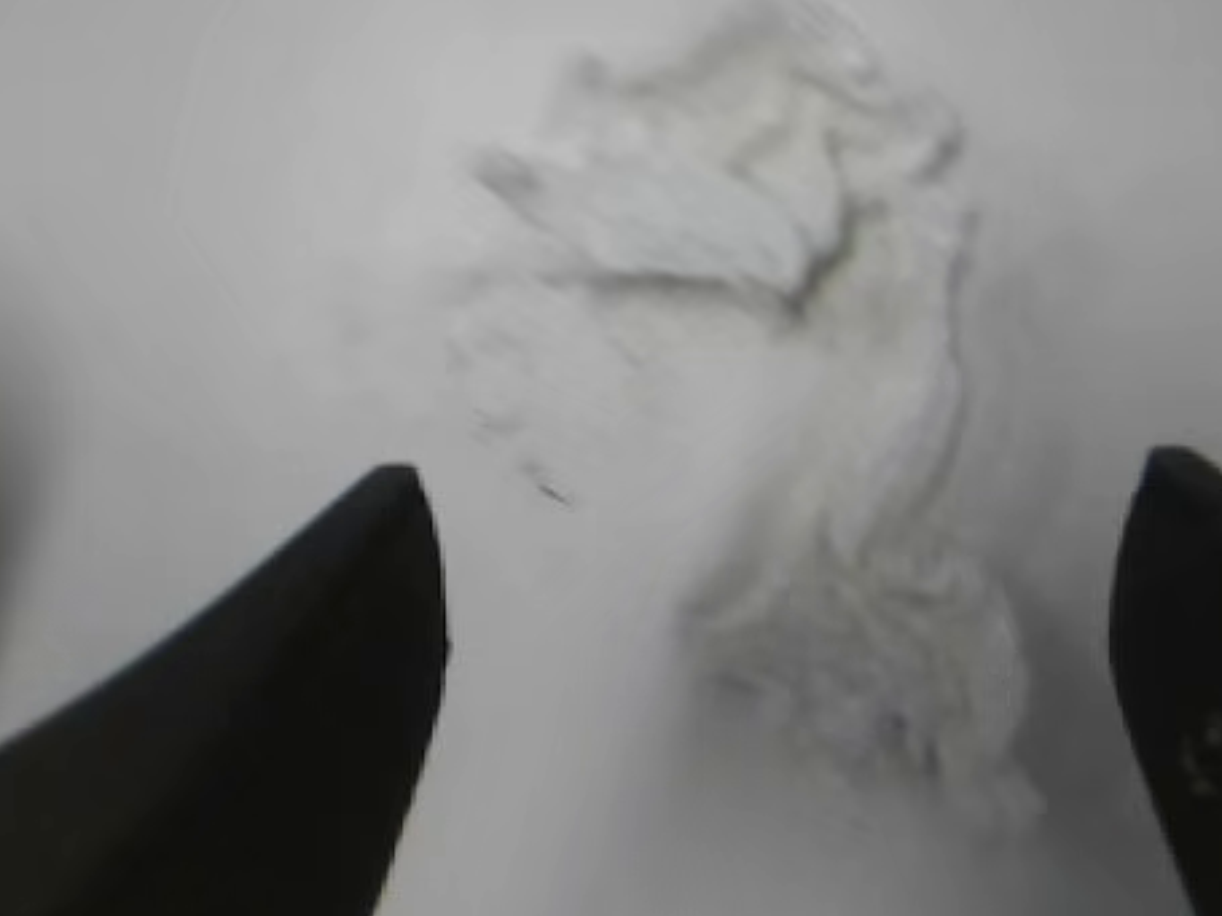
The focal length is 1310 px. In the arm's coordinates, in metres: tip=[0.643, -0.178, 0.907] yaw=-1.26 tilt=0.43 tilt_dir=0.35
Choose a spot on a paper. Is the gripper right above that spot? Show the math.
Paper: pixel (801, 393)
Going straight down, the gripper lands at: (782, 433)
Error right in the picture ≈ 0.003 m
Error up in the picture ≈ 0.007 m
Picture right, in the arm's axes = (cos(yaw), sin(yaw)) = (cos(-1.26), sin(-1.26)) = (0.306, -0.952)
Picture up, in the arm's axes = (-sin(yaw), cos(yaw)) = (0.952, 0.306)
Move = error right · picture right + error up · picture up = 0.003 · (0.306, -0.952) + 0.007 · (0.952, 0.306) = (0.008, -0.001) m
Target = tip + move = (0.643, -0.178) + (0.008, -0.001) = (0.651, -0.179) m
Length of the move = √(0.008² + (-0.001)²) = 0.008 m
Lined up (within 0.02 m)? 0.008 < 0.02, so yes
